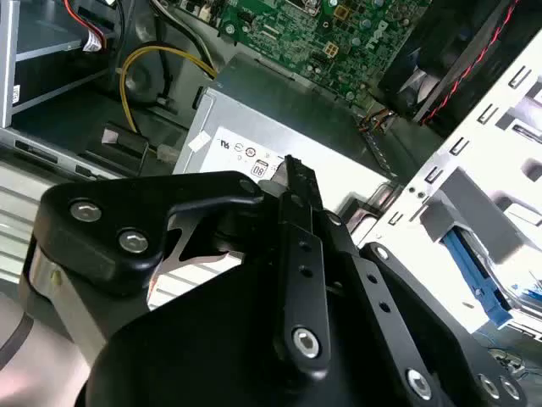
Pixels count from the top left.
Now find how far the spot at column 345, row 367 is from the spot at column 86, row 323. (in millimeters) Digits only.
56

Could you tell me how far apart the spot at column 389, row 20 and the spot at column 163, row 41 really are, in millimeters? Digits only.
213

Let me know the depth of the spot at column 163, row 41. (in millimeters) Digits only.
325

